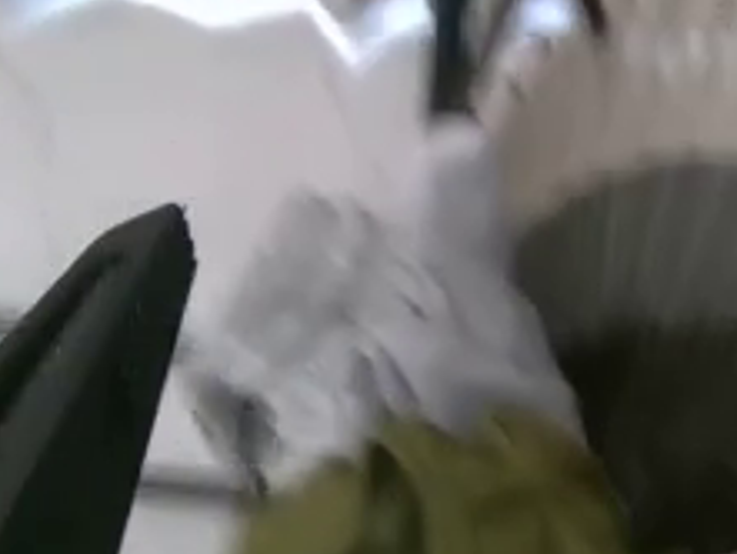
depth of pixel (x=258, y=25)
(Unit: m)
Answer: About 1.353 m
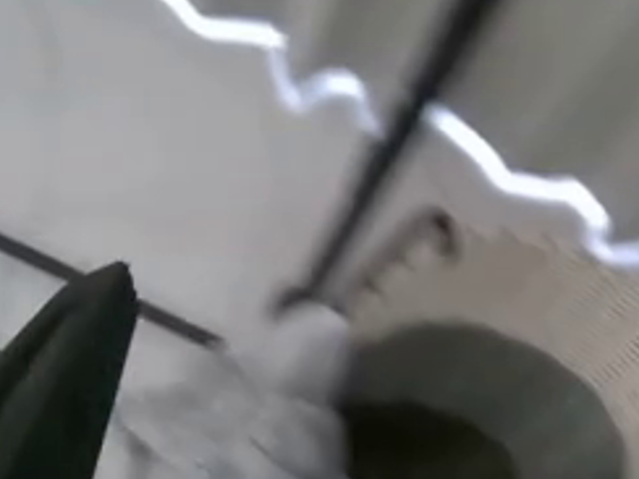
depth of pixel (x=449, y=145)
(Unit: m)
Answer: About 1.452 m
